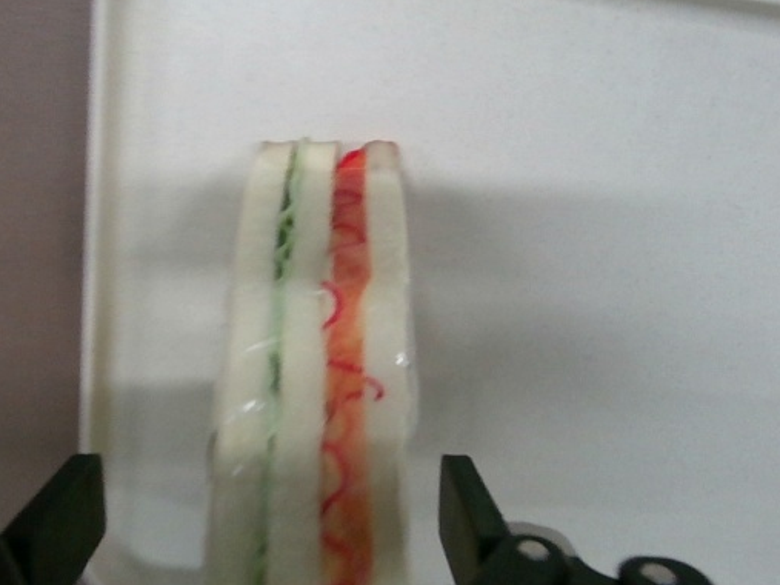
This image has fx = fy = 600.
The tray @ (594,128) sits 16 centimetres from the gripper's fingertips.
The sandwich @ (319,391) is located 3 centimetres from the end effector's fingertips.
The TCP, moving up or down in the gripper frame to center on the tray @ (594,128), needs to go 9 centimetres up.
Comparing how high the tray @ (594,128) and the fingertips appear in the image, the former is higher.
